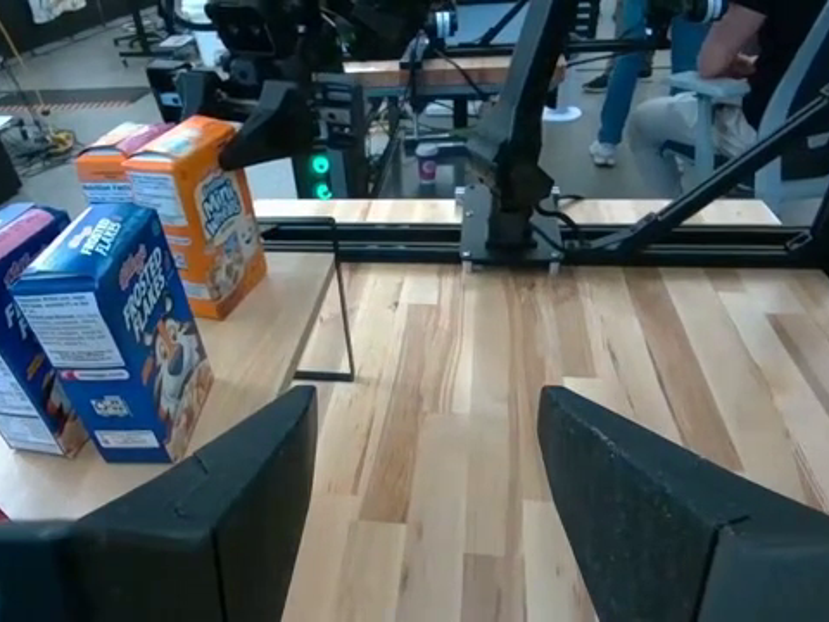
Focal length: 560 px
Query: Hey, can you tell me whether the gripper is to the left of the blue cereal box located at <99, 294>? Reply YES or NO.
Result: NO.
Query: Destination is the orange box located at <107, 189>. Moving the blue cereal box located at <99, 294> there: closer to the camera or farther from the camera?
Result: farther
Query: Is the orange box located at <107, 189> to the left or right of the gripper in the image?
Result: left
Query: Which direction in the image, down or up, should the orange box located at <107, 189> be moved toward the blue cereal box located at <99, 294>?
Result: down
